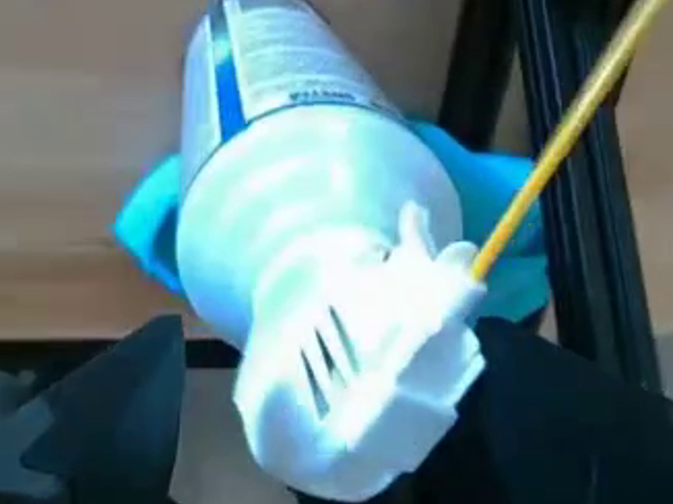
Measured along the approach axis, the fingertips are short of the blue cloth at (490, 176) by 138 millimetres.
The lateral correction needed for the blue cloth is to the right.
